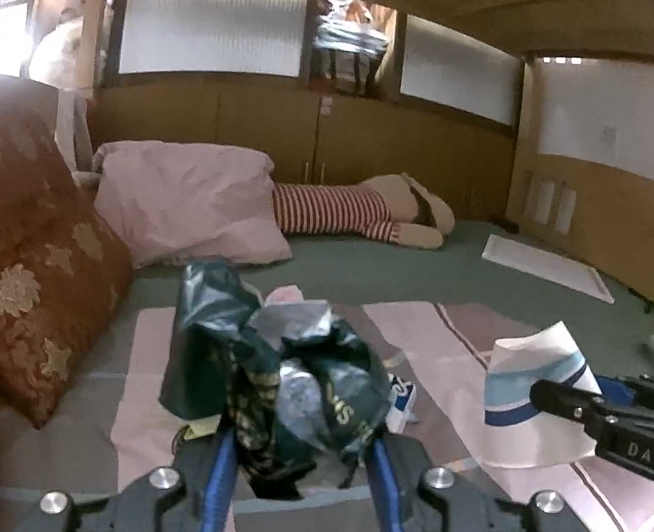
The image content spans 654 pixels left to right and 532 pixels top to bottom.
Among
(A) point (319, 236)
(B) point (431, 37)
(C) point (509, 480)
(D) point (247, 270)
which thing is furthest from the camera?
(B) point (431, 37)

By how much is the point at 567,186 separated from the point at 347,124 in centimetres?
103.2

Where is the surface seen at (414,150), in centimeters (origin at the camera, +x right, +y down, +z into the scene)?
(37.7, -50.3, 155.2)

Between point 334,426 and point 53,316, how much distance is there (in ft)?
1.429

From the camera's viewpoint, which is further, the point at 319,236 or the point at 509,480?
the point at 319,236

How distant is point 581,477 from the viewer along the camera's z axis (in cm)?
33.7

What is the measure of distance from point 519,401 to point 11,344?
19.49 inches

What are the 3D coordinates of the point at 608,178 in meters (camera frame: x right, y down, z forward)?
(1.187, -0.408, 1.232)

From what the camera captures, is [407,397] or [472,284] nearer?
[407,397]

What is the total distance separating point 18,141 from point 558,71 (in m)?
2.083

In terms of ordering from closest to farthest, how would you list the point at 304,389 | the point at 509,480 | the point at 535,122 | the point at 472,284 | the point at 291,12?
1. the point at 304,389
2. the point at 509,480
3. the point at 472,284
4. the point at 291,12
5. the point at 535,122

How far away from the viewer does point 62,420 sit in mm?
329

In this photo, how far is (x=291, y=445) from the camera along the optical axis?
88 mm

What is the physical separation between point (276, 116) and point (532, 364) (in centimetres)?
133.3

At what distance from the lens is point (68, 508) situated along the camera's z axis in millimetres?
52

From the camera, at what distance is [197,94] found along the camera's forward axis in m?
1.217

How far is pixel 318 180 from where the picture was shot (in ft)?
4.809

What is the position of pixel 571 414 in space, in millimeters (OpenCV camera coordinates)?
(136, 75, 162)

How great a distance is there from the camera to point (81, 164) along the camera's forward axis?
36.63 inches

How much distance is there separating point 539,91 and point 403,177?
106.1cm

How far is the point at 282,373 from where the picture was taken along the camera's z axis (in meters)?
0.094

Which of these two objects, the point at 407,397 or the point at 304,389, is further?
the point at 407,397

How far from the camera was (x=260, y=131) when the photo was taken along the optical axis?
1335mm
